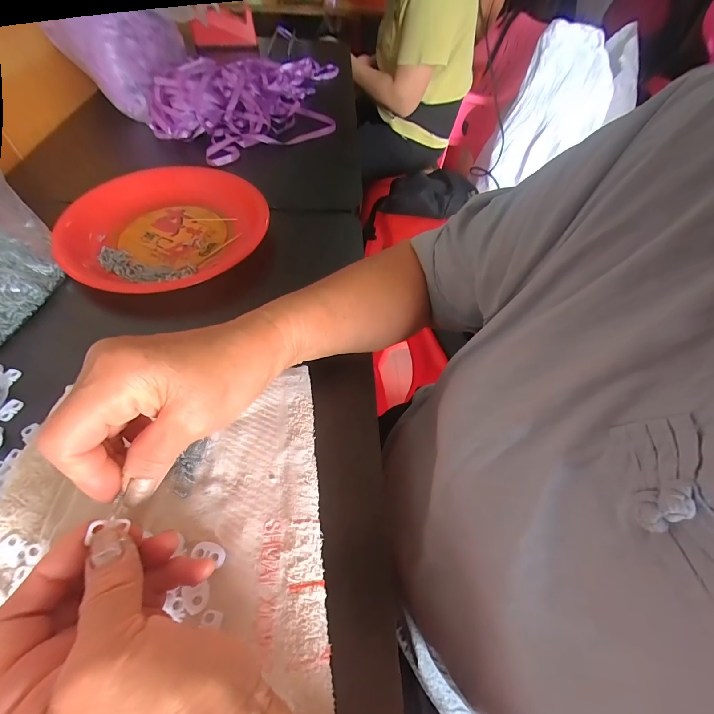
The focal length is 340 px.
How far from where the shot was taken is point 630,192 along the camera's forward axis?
17.6 centimetres

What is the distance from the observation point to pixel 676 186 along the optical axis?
0.529 ft

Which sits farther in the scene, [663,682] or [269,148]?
[269,148]

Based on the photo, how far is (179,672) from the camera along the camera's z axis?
13.1cm

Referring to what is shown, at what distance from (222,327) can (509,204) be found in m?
0.22

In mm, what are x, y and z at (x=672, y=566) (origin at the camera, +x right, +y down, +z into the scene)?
(139, 92, 150)

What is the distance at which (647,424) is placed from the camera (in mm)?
167

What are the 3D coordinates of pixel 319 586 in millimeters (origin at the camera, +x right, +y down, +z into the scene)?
(-24, 145, 216)

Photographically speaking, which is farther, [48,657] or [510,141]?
[510,141]

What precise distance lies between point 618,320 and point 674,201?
0.06 meters

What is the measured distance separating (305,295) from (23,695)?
0.730ft

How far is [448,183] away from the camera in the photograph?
2.886 ft

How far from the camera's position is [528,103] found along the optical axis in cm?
121.7

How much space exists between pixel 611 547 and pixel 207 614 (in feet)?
0.75

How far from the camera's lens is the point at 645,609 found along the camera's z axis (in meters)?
0.15

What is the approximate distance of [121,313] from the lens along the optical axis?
37.2 cm

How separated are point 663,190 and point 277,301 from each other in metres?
0.22

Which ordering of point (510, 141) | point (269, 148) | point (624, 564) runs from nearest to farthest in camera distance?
point (624, 564) → point (269, 148) → point (510, 141)

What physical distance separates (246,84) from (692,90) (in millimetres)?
608

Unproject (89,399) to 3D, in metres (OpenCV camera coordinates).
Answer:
(-0.120, 0.019, 0.153)

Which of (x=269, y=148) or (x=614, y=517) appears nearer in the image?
(x=614, y=517)

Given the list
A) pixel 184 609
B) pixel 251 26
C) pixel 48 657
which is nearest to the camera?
pixel 48 657

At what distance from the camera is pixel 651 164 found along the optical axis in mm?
168
